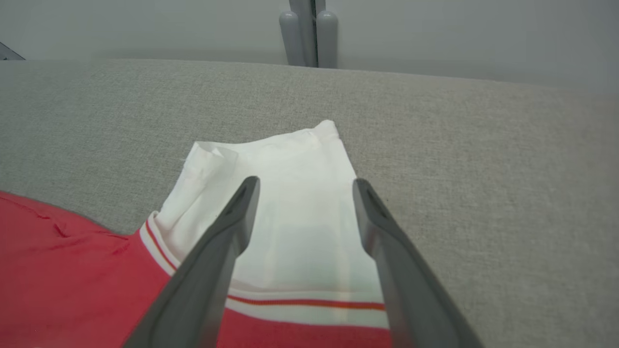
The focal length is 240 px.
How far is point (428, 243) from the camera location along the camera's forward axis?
0.138 metres

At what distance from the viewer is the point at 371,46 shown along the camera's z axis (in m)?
0.463

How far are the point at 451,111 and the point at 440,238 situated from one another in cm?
10.1

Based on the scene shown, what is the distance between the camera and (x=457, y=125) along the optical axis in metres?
0.174

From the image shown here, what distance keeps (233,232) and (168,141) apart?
5.74 inches

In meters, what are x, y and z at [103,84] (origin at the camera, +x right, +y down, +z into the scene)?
(-0.207, -0.088, 0.231)

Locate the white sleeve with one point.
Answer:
(300, 160)

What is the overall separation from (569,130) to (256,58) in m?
0.537

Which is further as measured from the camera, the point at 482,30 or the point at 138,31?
the point at 138,31

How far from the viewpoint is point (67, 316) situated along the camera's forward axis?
0.135 metres

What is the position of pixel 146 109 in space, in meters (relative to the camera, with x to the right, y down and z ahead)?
(-0.142, -0.055, 0.205)

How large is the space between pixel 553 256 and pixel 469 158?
0.073 meters

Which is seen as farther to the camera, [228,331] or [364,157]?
[364,157]

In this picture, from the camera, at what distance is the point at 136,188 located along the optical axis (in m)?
0.169

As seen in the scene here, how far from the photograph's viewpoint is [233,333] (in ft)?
0.405

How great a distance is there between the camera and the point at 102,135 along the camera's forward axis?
0.196m

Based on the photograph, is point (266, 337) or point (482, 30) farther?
point (482, 30)

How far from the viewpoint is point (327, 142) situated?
171mm
